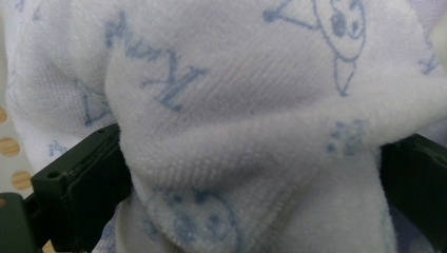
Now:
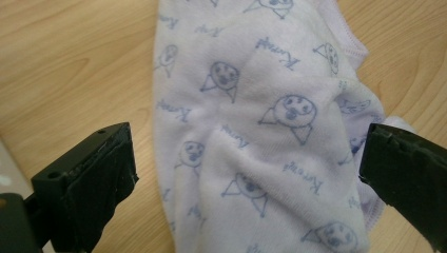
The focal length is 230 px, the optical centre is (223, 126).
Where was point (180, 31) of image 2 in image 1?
out of view
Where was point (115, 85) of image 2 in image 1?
out of view
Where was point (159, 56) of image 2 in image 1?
out of view
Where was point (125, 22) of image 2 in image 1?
out of view
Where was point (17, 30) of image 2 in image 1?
out of view
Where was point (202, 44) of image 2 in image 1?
out of view
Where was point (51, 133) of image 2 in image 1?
out of view
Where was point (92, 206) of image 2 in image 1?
on the gripper
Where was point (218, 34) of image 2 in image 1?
out of view
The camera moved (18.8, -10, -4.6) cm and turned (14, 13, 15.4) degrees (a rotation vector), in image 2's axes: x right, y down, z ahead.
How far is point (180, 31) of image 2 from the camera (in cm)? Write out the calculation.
Same point in image 1: out of view, so can't triangulate
Depth by eye: about 16.7 cm
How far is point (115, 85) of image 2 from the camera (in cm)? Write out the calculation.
Same point in image 1: out of view, so can't triangulate
Depth by eye: about 18.3 cm
